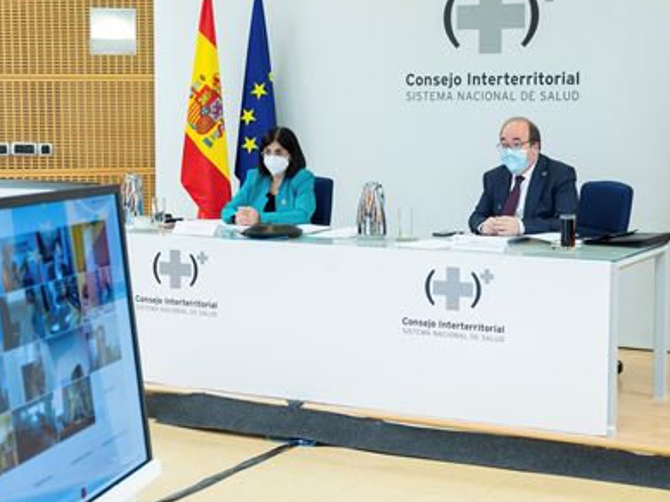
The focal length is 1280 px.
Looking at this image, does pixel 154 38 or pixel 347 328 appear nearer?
pixel 347 328

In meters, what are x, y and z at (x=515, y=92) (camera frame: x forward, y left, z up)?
(7.09, -1.00, 0.88)

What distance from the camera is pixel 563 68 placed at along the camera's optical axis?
694 cm

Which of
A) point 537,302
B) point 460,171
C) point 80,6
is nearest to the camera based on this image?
point 537,302

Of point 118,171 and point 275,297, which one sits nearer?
point 275,297

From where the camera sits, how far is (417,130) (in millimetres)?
7413

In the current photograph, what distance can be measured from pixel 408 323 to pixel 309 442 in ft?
2.35

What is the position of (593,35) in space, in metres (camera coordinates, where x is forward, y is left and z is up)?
(6.86, -1.39, 1.16)

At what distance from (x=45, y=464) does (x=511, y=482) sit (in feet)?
11.6

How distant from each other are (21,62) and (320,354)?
4.23 metres

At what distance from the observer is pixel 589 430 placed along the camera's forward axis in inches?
194

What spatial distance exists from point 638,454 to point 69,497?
3.52 m

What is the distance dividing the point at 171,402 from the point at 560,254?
1.98 metres

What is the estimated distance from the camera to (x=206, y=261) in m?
5.67

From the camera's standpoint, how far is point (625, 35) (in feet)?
22.2

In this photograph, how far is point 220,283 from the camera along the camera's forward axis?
18.5 ft

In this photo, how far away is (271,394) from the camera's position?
5593mm

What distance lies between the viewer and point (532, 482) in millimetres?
4915

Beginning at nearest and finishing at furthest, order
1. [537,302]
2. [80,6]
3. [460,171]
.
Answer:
[537,302], [460,171], [80,6]

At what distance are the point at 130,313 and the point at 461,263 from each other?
329cm

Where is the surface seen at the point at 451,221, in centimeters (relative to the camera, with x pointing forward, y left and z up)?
(736, -67, 17)

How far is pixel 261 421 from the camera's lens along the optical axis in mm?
5583

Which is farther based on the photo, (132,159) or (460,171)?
(132,159)
